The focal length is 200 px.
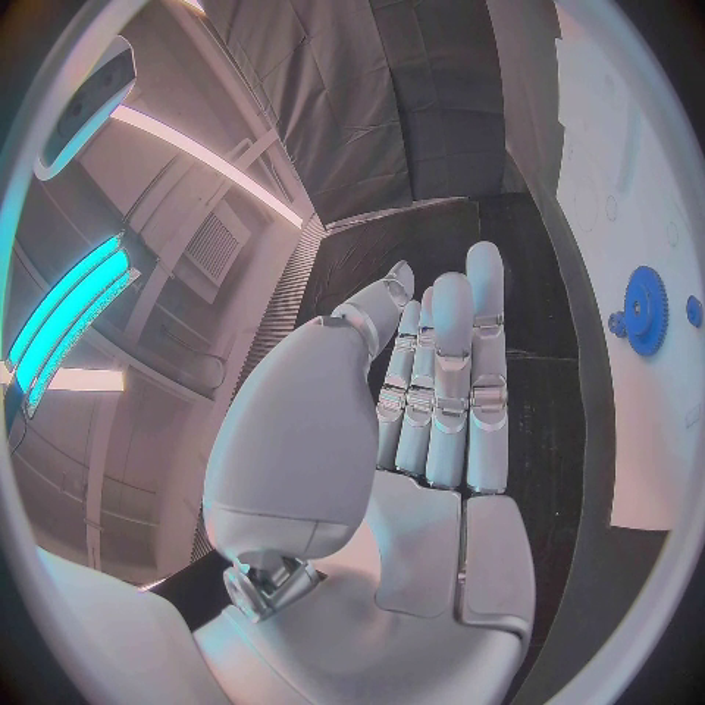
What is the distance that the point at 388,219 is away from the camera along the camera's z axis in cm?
104.8

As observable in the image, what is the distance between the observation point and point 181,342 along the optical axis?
42.96 inches

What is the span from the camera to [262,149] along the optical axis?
1.267 metres

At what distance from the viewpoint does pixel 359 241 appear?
3.502 ft

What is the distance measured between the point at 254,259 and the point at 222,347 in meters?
0.686

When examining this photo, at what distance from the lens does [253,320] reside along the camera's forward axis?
1.303 m

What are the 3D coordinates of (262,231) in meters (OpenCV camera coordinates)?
(-0.867, -0.905, 1.592)

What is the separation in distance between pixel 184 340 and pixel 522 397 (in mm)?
1897

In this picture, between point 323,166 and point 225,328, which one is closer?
point 323,166

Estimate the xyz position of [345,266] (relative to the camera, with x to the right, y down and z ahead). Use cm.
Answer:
(-5.6, -37.4, 102.7)

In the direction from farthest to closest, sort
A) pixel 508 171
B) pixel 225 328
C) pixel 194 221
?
pixel 225 328, pixel 194 221, pixel 508 171

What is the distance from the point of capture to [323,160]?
0.894 metres

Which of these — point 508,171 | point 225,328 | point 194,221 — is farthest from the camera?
point 225,328

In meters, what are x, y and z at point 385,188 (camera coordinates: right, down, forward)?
(0.164, -0.746, 0.976)

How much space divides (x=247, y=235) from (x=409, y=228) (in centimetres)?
134.9

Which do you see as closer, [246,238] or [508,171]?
[508,171]

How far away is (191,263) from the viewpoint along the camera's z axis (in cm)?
108.6

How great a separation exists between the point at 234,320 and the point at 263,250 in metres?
0.620

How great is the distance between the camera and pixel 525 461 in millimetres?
485

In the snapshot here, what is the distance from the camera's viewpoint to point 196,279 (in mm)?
1138

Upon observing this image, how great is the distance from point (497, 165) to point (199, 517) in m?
2.357

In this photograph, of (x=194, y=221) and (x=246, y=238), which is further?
(x=246, y=238)

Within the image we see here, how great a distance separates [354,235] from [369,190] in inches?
9.20
